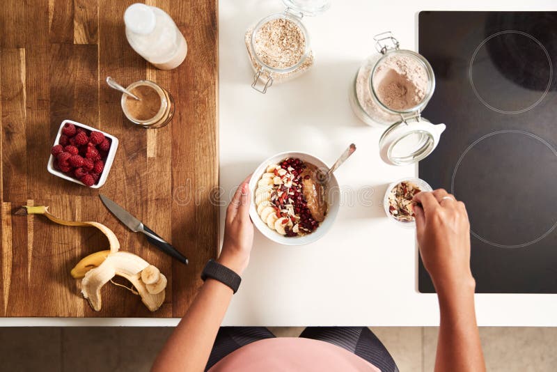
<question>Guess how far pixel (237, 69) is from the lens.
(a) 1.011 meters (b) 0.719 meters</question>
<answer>(b)</answer>
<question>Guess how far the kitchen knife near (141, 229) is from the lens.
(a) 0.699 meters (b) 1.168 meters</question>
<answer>(a)</answer>
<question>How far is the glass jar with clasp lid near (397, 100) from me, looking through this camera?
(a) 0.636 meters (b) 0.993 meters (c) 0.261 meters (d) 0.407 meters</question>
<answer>(a)</answer>
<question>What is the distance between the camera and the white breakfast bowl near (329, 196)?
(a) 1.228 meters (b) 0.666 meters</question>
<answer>(b)</answer>
